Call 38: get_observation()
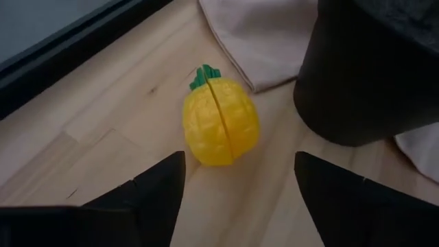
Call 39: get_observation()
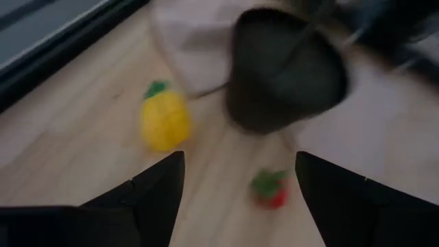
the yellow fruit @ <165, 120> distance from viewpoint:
0.19 m
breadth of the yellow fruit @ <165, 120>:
0.04 m
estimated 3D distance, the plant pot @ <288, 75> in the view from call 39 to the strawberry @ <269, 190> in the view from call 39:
0.11 m
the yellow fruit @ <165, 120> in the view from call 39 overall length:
0.07 m
